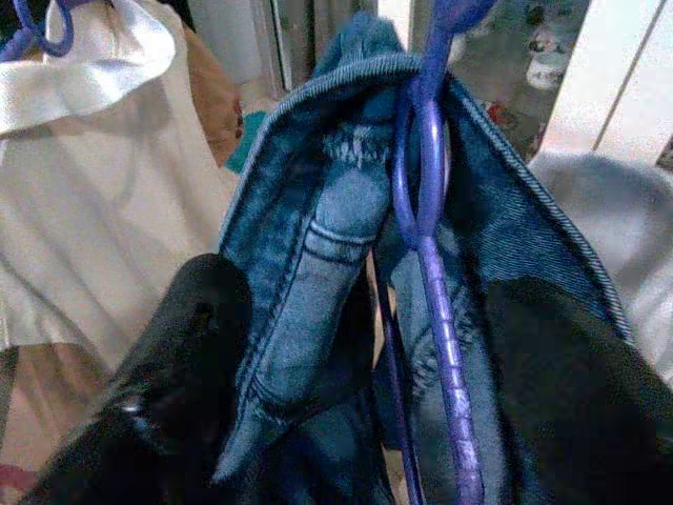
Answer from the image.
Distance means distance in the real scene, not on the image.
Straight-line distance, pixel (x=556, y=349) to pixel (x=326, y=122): 6.9cm.
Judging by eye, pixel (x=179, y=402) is 6.2cm from the camera.
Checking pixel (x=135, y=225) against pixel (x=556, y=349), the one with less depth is pixel (x=556, y=349).
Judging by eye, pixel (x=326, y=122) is 10.3cm from the camera.
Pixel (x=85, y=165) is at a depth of 24.2cm.
